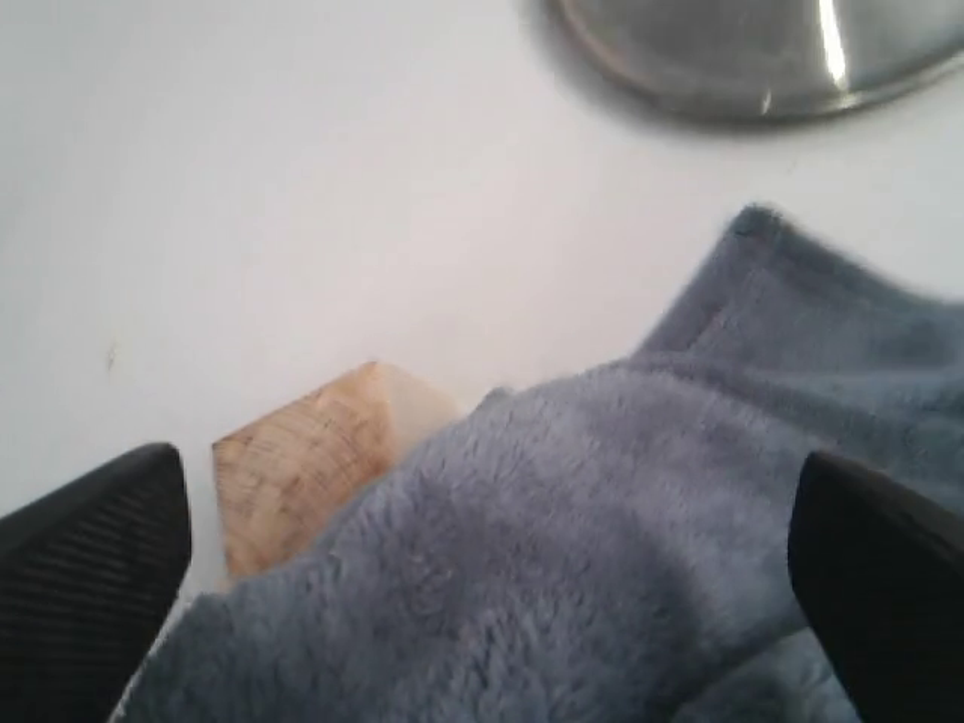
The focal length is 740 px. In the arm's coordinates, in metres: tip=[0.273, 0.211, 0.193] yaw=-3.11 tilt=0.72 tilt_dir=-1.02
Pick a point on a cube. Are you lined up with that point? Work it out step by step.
Cube: pixel (295, 460)
Where the gripper would land, going straight down: (671, 532)
Offset right in the picture ≈ -0.129 m
Offset up in the picture ≈ 0.025 m
Picture right, in the arm's axes = (cos(yaw), sin(yaw)) = (cos(-3.11), sin(-3.11)) = (-1.000, -0.032)
Picture up, in the arm's axes = (-sin(yaw), cos(yaw)) = (0.032, -1.000)
Move = offset right × picture right + offset up × picture up = -0.129 × (-1.000, -0.032) + 0.025 × (0.032, -1.000) = (0.130, -0.021) m
Target = tip + move = (0.273, 0.211) + (0.130, -0.021) = (0.403, 0.190) m
Length of the move = √(0.130² + (-0.021)²) = 0.132 m
Lined up (within 0.02 m)? 0.132 ≥ 0.02, so no
